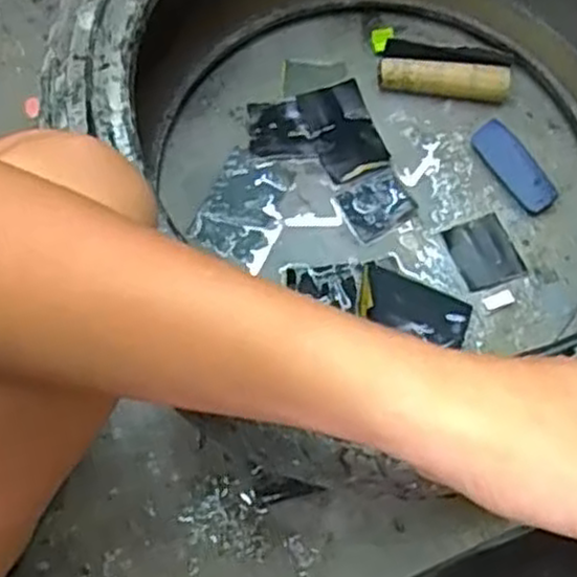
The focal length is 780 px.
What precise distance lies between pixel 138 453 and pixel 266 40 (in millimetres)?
464

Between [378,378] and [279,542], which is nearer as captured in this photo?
[378,378]

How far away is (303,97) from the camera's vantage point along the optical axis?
2.726 feet

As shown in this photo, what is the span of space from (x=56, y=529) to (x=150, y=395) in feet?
1.62

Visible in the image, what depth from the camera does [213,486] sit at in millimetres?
723

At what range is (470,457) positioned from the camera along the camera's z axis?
0.739 ft

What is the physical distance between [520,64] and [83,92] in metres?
0.52

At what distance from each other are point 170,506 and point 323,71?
0.49m

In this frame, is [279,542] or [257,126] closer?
[279,542]

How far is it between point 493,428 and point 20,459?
21.6cm

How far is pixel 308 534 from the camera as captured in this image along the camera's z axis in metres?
0.71

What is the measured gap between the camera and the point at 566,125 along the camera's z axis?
84.7 centimetres

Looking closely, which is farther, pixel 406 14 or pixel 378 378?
pixel 406 14

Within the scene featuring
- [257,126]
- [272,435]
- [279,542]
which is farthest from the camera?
[257,126]

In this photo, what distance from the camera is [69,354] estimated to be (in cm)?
25.4

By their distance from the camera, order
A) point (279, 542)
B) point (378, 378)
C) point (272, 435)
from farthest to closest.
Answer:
1. point (279, 542)
2. point (272, 435)
3. point (378, 378)

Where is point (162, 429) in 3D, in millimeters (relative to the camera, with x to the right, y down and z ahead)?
(-115, 128, 728)

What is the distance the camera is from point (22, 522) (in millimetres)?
374

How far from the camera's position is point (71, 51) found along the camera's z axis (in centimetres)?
58.4

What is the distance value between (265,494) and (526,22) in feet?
1.92

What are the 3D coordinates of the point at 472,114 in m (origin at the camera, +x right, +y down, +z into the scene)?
(0.207, -0.196, 0.858)

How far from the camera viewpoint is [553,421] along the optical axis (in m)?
0.22

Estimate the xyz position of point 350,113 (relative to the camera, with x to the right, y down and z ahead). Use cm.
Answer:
(6.7, -19.0, 83.1)
